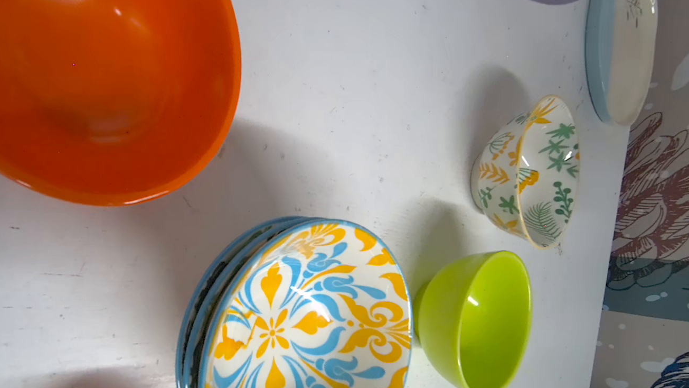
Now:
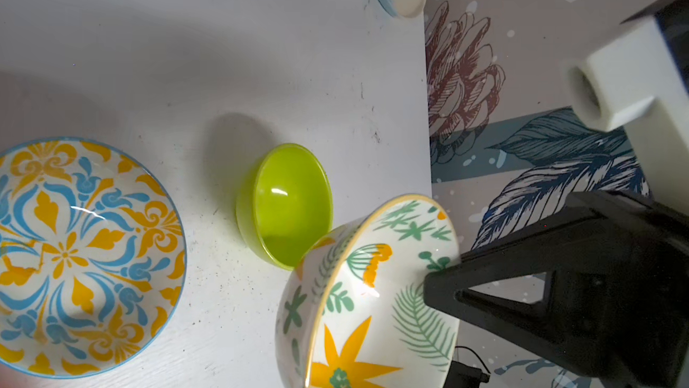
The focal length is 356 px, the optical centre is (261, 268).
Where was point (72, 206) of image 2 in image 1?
[293, 281]
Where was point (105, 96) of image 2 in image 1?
[331, 161]
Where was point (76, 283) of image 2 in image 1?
[273, 366]
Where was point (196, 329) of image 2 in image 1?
out of view
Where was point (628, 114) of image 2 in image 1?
out of view
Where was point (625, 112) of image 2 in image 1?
out of view
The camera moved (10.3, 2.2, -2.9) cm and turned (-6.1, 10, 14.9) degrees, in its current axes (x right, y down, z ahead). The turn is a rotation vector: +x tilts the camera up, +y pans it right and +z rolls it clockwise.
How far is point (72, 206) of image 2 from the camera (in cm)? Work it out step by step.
Same point in image 1: (293, 281)
Lens distortion: small
Without the rotation = (293, 281) rotated by (6.1, -10, -14.9) degrees = (229, 243)
Parallax in x = 229 − 72 = 157 px
Pixels from centre = 229 − 261 = -32 px
Depth = (focal length × move right − pixels from centre × move ahead) / parallax = (356 × 10.3 − (-32) × (-2.9)) / 157 = (3666.8 − 92.8) / 157 = 3574 / 157 = 22.8 cm
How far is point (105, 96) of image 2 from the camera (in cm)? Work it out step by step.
Same point in image 1: (331, 161)
Lens distortion: small, but non-square pixels can throw off triangulation
Depth ≈ 27.3 cm
